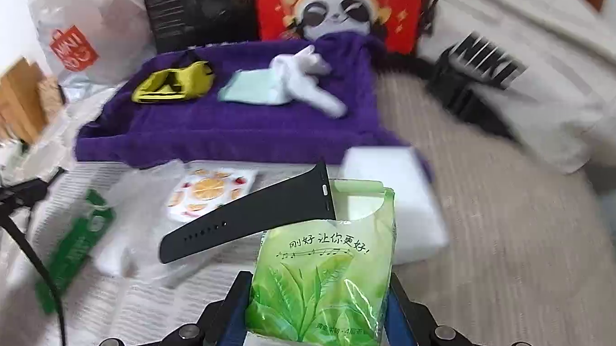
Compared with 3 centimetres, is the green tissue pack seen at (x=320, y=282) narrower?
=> No.
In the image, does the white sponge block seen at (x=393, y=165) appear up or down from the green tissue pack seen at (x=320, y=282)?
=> Up.
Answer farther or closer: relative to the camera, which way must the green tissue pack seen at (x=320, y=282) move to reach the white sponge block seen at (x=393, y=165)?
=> Farther.
